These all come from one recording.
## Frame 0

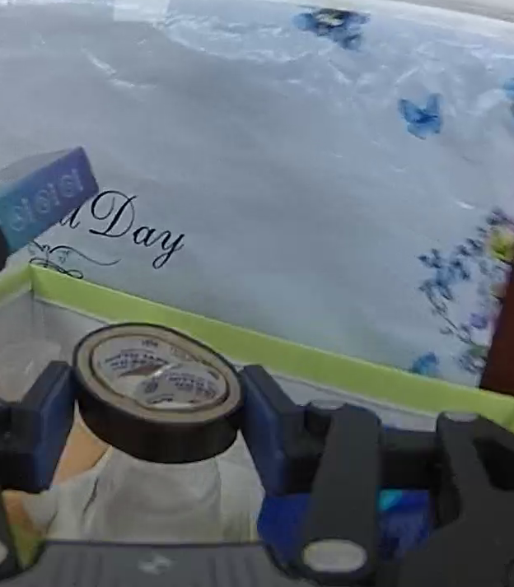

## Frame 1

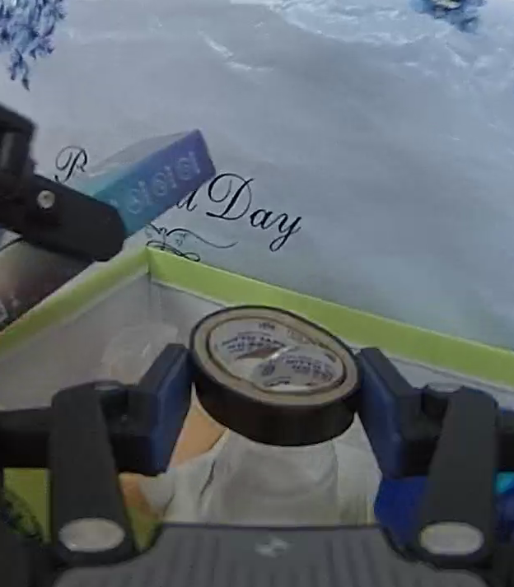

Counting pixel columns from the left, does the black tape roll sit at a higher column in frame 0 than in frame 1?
no

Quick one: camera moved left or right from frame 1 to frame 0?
right

